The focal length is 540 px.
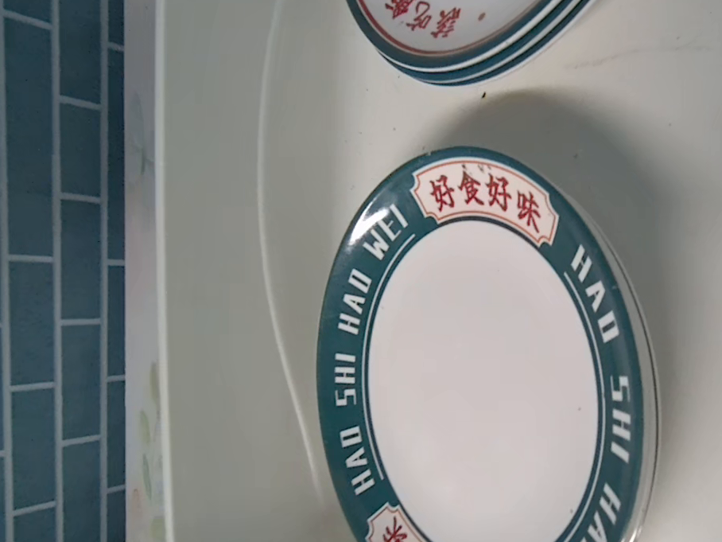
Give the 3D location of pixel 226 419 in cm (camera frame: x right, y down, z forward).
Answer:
(-6.2, 7.0, 28.9)

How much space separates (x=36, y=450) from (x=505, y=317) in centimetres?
64.2

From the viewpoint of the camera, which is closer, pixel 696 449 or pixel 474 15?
pixel 696 449

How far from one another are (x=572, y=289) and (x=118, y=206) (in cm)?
63.7

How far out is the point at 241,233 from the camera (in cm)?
29.3

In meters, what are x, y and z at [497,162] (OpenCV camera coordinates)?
(0.049, -0.036, 0.188)

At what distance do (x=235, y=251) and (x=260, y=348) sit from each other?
0.154 ft

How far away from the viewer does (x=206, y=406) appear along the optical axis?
0.28 metres

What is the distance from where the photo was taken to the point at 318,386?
0.28 m

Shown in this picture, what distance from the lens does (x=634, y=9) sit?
0.17 m

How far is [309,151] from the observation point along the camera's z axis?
30.1 cm

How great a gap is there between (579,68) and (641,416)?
0.405 ft

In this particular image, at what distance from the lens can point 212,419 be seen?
286 mm

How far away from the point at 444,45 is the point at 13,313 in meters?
0.60

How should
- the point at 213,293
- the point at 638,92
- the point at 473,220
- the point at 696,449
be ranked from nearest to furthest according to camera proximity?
1. the point at 696,449
2. the point at 638,92
3. the point at 473,220
4. the point at 213,293

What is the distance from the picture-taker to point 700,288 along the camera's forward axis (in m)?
0.15

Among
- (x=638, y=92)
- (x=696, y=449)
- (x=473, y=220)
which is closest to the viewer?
(x=696, y=449)

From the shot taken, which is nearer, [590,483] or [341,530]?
[590,483]

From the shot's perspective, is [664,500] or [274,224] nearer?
[664,500]

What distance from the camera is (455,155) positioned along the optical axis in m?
0.21

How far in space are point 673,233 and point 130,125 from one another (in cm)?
59.2

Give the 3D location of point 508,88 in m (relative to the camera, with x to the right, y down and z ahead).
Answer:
(0.062, -0.070, 0.221)

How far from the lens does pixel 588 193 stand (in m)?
0.19
